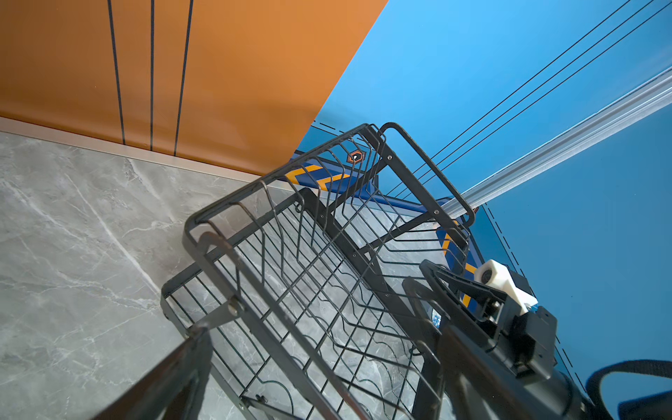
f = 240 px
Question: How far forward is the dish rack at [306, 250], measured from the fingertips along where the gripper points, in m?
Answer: 0.324 m or so.

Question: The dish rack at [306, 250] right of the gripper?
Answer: nope

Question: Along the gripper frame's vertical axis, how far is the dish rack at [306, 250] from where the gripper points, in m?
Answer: Move the gripper 0.197 m down.

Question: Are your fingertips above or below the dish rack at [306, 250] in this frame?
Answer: In the frame, the fingertips are below the dish rack at [306, 250].

